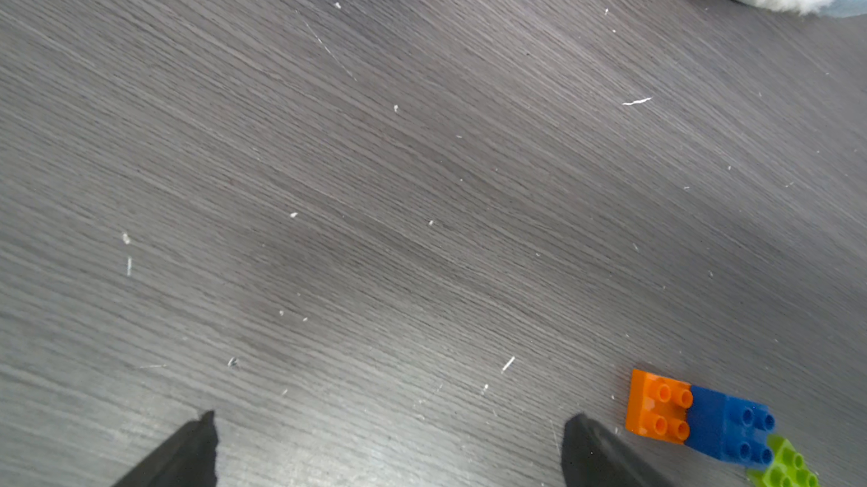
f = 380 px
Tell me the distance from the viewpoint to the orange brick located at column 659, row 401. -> It's roughly 20.4 centimetres from the lens.
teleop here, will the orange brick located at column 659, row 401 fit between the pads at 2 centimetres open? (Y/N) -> N
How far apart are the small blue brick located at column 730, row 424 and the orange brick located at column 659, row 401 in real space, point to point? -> That's roughly 3.3 centimetres.
